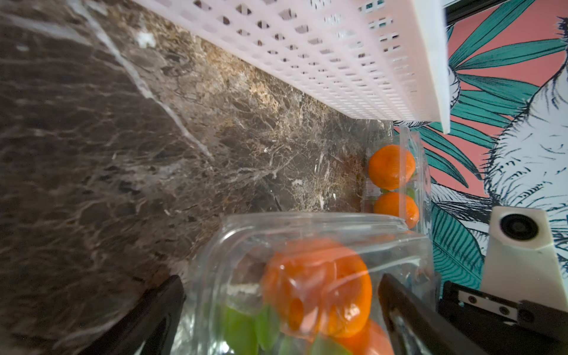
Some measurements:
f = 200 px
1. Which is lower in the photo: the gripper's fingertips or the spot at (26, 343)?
The spot at (26, 343)
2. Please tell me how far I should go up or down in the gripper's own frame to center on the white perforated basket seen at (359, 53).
Up: 9.3 centimetres
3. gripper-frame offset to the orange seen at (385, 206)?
Right: 16.0 centimetres, down: 8.9 centimetres, forward: 18.2 centimetres
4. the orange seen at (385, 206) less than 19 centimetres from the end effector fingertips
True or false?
False
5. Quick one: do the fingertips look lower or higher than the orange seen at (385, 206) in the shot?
Lower
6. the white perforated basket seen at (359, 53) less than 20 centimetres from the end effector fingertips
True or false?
True
